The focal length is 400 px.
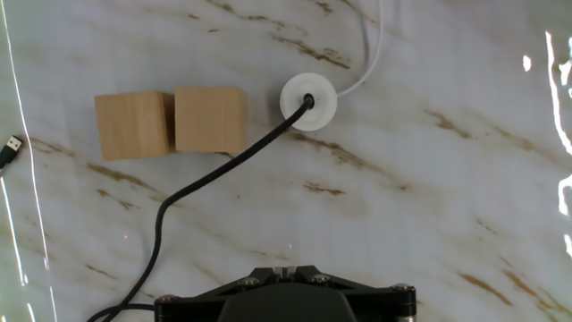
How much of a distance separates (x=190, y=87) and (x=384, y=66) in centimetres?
20.3

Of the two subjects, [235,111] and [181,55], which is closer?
[235,111]

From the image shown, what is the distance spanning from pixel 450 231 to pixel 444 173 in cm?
6.5

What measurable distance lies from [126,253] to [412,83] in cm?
36.4

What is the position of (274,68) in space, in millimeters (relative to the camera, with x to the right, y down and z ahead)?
(-16, -105, 431)

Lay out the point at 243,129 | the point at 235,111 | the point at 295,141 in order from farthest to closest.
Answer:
the point at 295,141 → the point at 243,129 → the point at 235,111

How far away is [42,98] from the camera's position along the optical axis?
0.43 meters

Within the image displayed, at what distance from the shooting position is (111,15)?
1.392 feet

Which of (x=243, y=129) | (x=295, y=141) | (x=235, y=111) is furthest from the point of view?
(x=295, y=141)

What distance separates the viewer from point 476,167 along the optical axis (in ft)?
1.45

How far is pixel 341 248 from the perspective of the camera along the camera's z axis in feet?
1.48

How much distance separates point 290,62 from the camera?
0.43m

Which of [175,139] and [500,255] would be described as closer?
[175,139]

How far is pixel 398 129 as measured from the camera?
43.8cm

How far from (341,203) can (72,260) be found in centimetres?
30.6

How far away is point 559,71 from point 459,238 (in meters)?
0.21

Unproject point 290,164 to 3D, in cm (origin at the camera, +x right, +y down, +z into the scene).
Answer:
(0.2, -0.3, 44.2)

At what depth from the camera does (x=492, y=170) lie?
0.44 meters

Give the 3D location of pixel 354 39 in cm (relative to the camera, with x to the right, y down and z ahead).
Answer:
(6.9, -13.4, 42.8)

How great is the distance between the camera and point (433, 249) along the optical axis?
17.78 inches

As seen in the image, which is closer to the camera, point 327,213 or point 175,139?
point 175,139

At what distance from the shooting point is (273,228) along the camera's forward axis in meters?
0.45

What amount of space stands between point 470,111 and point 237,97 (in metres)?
0.25
